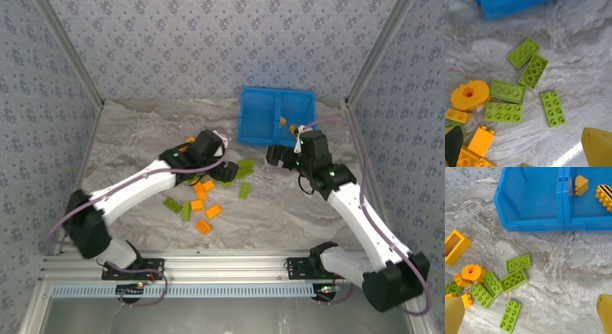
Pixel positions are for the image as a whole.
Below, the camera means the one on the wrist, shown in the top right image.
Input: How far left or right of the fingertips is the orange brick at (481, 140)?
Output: 64 mm left
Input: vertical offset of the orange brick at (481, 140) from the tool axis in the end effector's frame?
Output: 111 mm down
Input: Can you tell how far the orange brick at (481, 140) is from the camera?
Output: 226 mm
